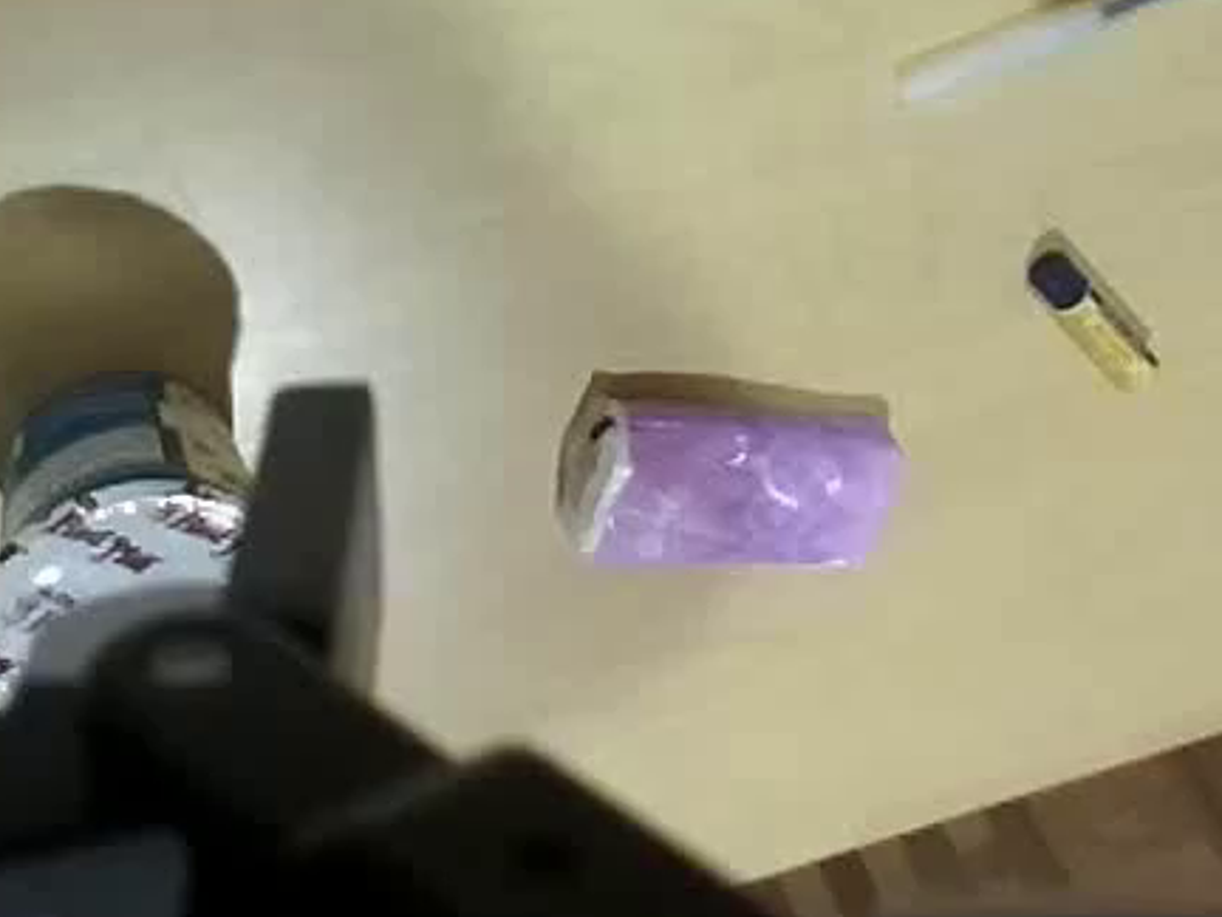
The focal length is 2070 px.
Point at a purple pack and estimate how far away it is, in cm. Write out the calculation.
Pixel: (745, 488)
Endpoints: (558, 471), (900, 471)
Span in the image = 900 - 558 = 342 px
Physical span ≈ 12.1 cm
Depth = focal length * physical span / span in the image = 2070 * 12.1 / 342 = 73.2 cm
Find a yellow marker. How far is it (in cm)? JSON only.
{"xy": [1096, 315], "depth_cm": 73.7}
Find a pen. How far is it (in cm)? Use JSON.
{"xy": [1096, 9], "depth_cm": 68.3}
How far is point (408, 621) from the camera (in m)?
0.722
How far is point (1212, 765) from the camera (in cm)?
108.2
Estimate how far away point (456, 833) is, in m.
0.093
